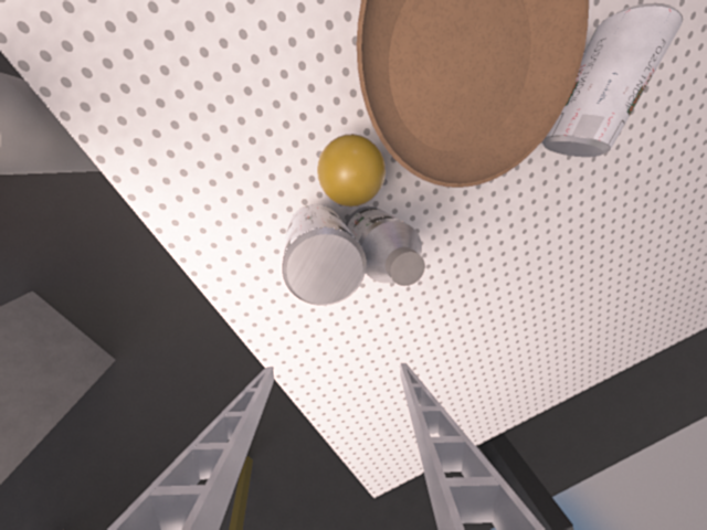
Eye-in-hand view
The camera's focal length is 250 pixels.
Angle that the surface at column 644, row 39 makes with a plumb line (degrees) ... 61°
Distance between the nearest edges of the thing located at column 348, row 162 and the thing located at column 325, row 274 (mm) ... 11 mm
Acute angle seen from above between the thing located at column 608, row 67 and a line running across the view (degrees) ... 74°
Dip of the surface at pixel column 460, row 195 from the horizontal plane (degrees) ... 0°
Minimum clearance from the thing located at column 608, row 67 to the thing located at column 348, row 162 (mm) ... 204 mm
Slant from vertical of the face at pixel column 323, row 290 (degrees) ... 90°
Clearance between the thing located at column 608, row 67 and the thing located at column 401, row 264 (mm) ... 202 mm
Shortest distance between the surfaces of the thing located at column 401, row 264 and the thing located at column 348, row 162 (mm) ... 11 mm
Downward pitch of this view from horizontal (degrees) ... 65°
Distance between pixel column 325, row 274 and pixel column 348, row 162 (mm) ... 101 mm
